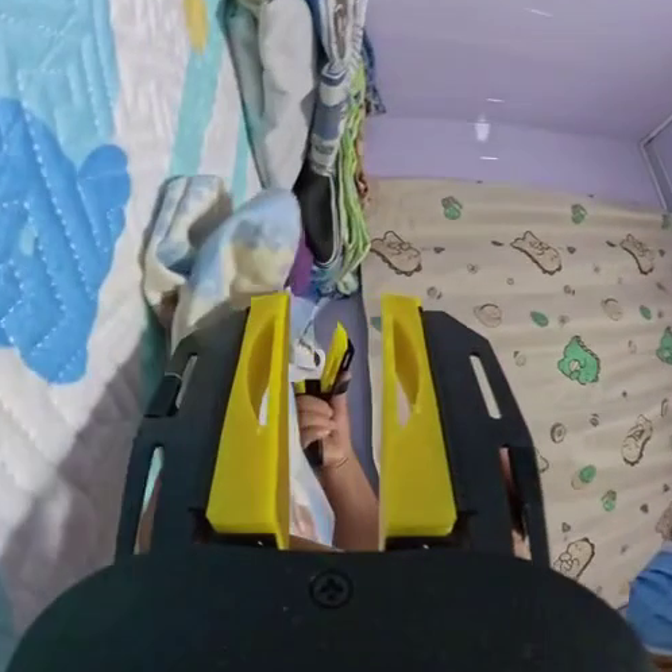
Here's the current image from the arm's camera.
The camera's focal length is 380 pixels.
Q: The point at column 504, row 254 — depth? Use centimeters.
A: 182.6
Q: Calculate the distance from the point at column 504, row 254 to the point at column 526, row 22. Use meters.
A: 1.194
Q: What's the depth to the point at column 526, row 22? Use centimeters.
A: 126.8
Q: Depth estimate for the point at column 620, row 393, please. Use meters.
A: 1.751
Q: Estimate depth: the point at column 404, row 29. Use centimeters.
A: 138.6
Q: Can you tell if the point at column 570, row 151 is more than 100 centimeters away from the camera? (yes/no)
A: yes
